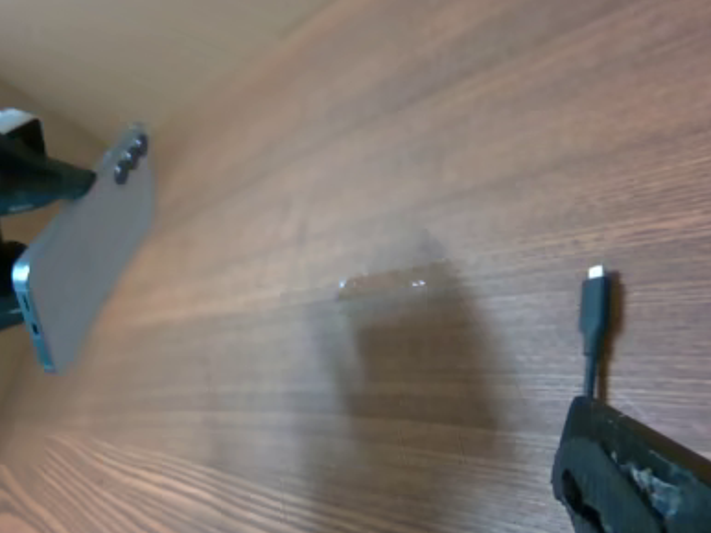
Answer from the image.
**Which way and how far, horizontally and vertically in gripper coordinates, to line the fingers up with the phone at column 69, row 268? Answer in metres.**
Left 0.101 metres / down 0.077 metres

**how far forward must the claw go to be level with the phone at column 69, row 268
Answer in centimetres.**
~17.8 centimetres

